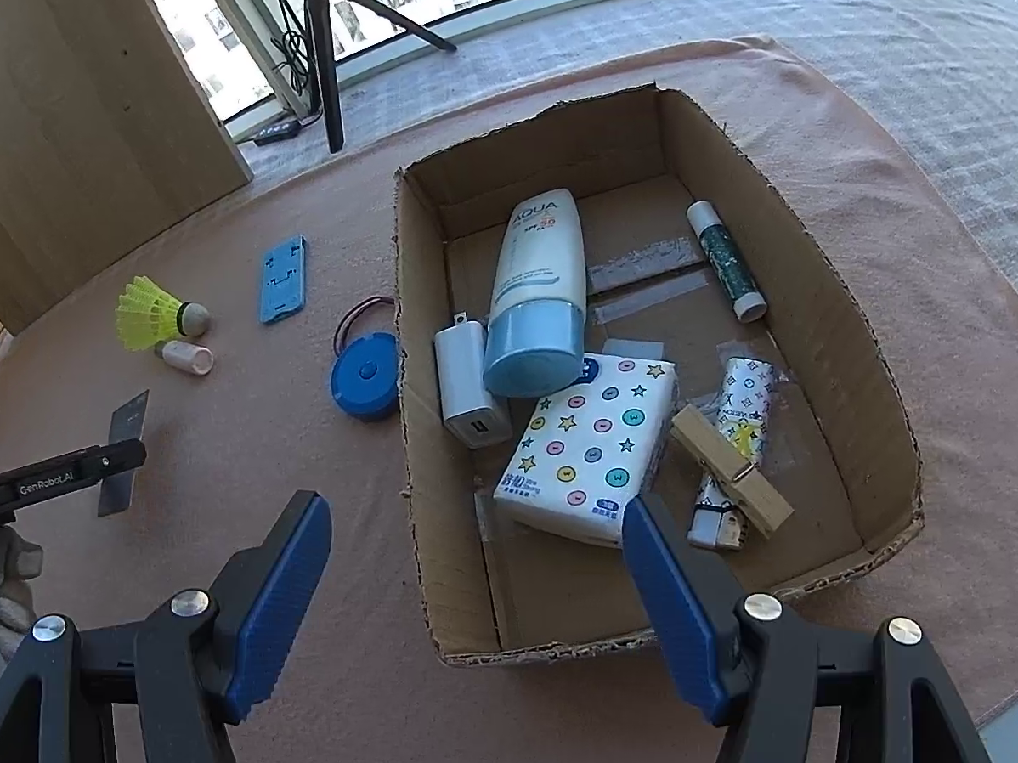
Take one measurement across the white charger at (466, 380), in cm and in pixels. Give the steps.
Real size ≈ 5.7 cm
Edges: (453, 325), (483, 446)
Apparent size = sqrt((483 - 453)^2 + (446 - 325)^2) = 125 px
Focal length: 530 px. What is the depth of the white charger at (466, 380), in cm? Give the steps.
Distance from the camera = focal length * real size / apparent size = 530 * 5.7 / 125 = 24.2 cm
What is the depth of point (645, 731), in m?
0.158
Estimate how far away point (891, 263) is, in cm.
21.8
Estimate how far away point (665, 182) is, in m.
0.293
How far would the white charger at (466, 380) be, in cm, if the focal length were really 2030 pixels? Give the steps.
Distance from the camera = focal length * real size / apparent size = 2030 * 5.7 / 125 = 92.6 cm
